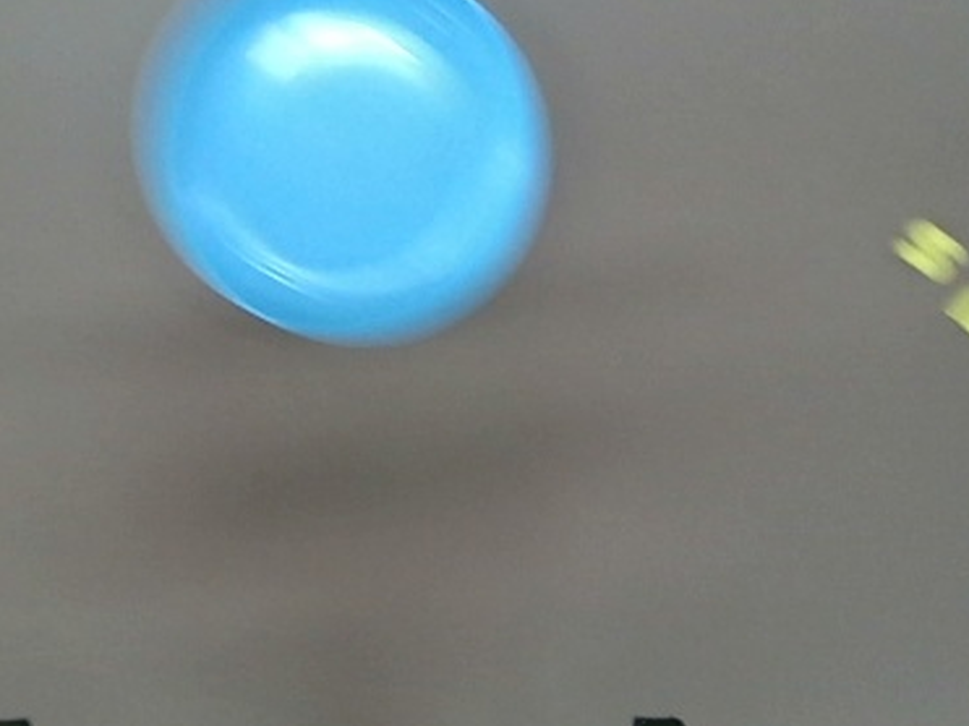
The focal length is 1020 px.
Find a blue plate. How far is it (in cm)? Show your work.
Pixel: (343, 137)
Endpoints: (155, 47), (532, 235)
Span in the image = √((532 - 155)² + (235 - 47)²) = 421 px
Actual span ≈ 22.0 cm
Depth = focal length × actual span / span in the image = 1020 × 22.0 / 421 = 53.3 cm
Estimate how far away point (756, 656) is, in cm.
63.6
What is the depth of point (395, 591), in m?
0.61
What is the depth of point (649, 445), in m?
0.59
